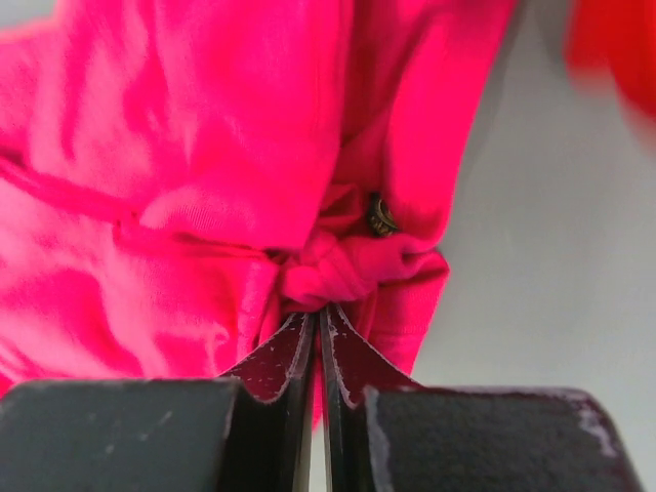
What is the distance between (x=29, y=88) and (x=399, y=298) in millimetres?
141

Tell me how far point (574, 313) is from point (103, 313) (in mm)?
170

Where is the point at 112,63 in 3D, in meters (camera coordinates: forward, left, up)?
(0.124, 0.067, 0.058)

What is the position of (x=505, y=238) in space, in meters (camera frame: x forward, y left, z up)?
(0.136, -0.060, 0.004)

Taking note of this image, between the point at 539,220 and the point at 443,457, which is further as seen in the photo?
the point at 539,220

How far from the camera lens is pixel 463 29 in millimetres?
110

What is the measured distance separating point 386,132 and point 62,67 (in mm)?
106

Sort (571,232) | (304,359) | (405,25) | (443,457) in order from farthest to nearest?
(571,232) → (405,25) → (304,359) → (443,457)

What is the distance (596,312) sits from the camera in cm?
13.8

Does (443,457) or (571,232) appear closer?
(443,457)

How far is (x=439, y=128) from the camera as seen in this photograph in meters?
0.118

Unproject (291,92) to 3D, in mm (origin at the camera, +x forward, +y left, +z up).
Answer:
(111, 10, 43)

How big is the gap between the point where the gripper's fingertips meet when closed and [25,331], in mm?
113

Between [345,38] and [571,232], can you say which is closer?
[345,38]

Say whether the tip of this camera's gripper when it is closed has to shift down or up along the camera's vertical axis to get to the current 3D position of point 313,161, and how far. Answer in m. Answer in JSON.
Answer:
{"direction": "up", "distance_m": 0.046}

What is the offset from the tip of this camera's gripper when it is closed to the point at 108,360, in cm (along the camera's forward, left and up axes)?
(0.1, 7.9, -2.2)

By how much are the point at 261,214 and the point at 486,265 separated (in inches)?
3.11

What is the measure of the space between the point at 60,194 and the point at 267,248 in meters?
0.078

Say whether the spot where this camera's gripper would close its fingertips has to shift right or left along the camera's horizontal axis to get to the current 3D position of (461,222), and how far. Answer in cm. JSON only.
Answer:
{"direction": "right", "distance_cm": 4.9}

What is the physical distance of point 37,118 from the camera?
0.133 meters

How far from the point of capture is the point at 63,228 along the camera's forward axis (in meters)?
0.141

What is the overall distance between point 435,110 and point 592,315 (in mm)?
91

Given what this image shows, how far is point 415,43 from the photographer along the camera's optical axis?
11.3 cm

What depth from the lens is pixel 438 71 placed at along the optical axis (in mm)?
113

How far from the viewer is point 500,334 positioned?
0.478 ft

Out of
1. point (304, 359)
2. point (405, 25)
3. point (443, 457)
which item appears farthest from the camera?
point (405, 25)

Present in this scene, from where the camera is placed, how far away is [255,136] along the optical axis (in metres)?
0.116
